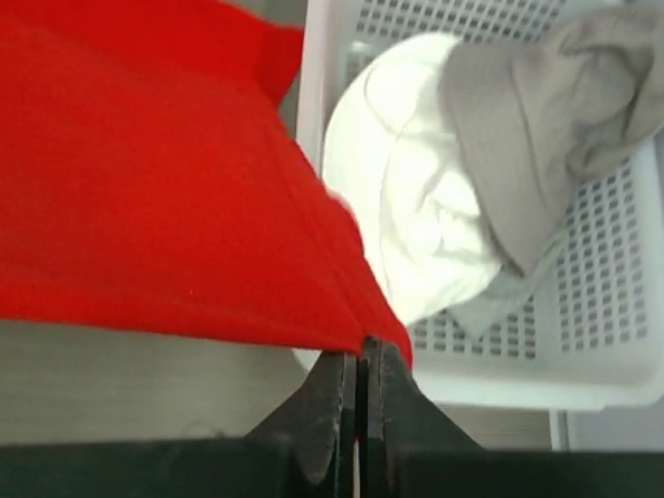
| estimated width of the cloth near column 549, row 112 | 0.175 m |
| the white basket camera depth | 0.464 m |
